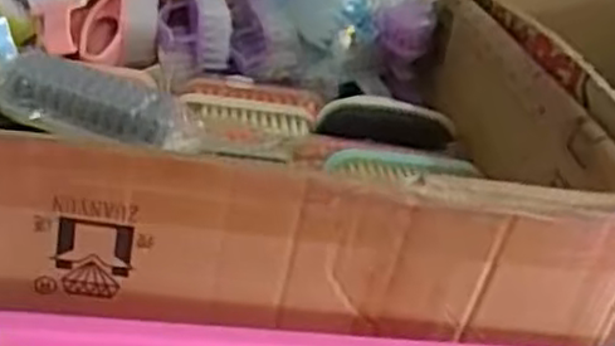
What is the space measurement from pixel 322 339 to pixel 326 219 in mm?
63

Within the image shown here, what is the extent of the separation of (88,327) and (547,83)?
0.38 metres

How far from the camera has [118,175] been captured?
429 mm

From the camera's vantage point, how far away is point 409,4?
770 millimetres

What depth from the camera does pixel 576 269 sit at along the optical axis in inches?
19.38

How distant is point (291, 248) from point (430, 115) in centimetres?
29.3

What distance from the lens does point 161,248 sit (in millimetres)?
455

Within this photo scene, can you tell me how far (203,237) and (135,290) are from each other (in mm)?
50

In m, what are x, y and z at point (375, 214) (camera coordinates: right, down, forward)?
(0.034, 0.022, 0.456)

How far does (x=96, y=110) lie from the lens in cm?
54.9

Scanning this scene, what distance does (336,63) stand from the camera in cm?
76.5

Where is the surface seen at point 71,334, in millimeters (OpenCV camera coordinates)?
(-117, 80, 408)

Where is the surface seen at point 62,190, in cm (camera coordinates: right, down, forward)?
(-12.8, 0.9, 43.2)

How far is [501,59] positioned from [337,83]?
6.25 inches

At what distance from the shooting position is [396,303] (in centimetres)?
49.2

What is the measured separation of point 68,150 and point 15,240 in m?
0.06

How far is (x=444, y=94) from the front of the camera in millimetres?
736

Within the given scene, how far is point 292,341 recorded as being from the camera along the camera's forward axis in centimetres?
44.2
